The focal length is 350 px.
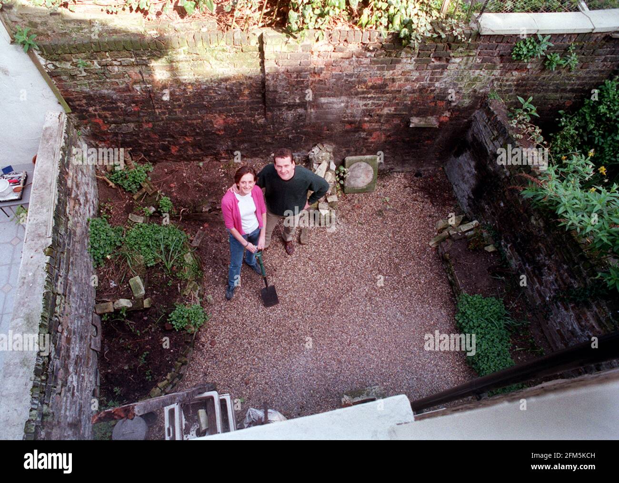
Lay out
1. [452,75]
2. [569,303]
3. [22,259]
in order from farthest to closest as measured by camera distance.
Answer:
[452,75]
[569,303]
[22,259]

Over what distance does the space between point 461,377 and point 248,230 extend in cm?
363

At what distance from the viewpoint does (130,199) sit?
5711 millimetres

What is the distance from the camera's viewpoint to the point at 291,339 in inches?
204

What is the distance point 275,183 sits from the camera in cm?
450

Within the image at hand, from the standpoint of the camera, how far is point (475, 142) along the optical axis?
6.24 meters

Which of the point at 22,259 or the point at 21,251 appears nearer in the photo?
the point at 22,259

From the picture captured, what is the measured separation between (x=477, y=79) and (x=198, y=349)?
19.9 ft

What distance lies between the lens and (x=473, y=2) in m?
5.39

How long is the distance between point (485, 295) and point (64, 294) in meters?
5.74

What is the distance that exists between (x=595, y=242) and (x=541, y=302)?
4.16 ft

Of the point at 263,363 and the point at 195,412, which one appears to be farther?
the point at 263,363

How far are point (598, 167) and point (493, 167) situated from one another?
6.53 ft

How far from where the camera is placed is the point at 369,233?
6.23 metres

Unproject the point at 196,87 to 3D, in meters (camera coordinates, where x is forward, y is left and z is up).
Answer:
(5.31, 1.71, 2.33)

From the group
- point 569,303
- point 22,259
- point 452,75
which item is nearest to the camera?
point 22,259

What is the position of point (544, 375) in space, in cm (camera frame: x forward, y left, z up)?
(265, -178, -101)

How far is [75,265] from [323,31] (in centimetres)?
459

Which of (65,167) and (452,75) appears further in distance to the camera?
(452,75)

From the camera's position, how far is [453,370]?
503 cm

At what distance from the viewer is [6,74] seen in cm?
475

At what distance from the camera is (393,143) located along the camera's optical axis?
6.51 meters

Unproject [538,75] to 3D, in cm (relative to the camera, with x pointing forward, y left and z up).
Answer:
(580, -379, 274)
